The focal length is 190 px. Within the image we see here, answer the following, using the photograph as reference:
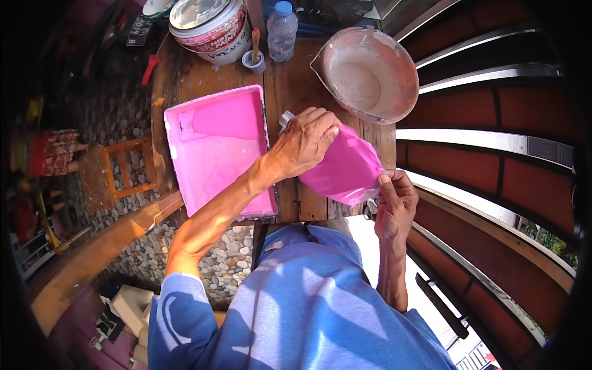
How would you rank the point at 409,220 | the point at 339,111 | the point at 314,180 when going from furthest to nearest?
the point at 339,111, the point at 314,180, the point at 409,220

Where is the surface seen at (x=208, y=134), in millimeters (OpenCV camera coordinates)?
(-250, -154, 479)

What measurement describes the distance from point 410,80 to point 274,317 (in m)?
0.55

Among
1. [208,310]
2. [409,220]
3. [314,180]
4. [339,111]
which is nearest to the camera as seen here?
[208,310]

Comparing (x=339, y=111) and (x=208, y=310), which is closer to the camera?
(x=208, y=310)

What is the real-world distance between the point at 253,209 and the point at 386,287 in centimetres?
39.4

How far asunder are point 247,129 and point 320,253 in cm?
35.8

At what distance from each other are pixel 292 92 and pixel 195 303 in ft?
1.73

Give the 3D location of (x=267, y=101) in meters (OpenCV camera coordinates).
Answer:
(-0.082, -0.246, 0.487)

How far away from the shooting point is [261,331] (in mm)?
171

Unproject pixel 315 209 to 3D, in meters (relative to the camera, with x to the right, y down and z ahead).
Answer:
(0.054, 0.059, 0.568)

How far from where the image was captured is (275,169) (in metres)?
0.26

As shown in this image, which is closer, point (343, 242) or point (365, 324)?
point (365, 324)

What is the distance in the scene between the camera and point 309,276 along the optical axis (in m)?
0.29

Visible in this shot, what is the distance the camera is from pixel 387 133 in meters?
0.52

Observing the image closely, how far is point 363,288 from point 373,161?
206 mm

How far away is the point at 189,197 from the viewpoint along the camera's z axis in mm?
505

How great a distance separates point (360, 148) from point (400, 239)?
14.8cm

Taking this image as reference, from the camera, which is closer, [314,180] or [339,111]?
[314,180]

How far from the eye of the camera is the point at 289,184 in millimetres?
547

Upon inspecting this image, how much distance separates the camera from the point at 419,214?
267 millimetres

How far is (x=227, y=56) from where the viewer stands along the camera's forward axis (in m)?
0.40

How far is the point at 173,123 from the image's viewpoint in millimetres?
432
